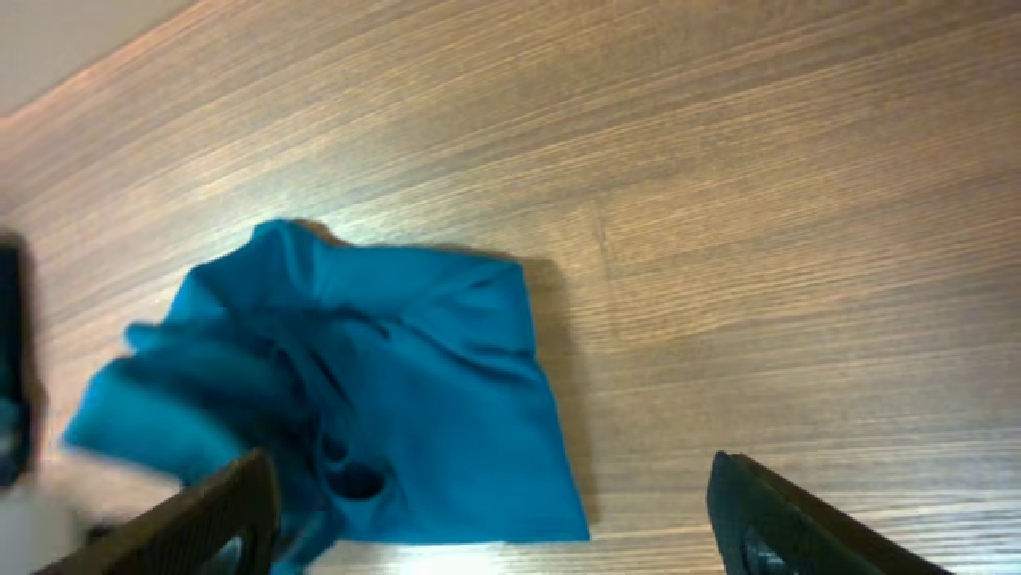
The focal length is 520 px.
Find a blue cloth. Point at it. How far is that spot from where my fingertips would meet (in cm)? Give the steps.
Where the fingertips would meet: pixel (504, 476), depth ~ 9.5 cm
Blue cloth: pixel (342, 356), depth ~ 36.8 cm
Ahead = object depth - fingertip depth = 36.8 - 9.5 = 27.3 cm
Right of the fingertips ~ -11.6 cm
Down from the fingertips ~ 1.6 cm
Total distance = sqrt(ahead**2 + right**2 + down**2) = sqrt(27.3**2 + (-11.6)**2 + 1.6**2) = 29.7 cm
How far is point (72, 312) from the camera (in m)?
0.523
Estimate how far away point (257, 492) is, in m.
0.086
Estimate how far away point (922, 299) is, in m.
0.287
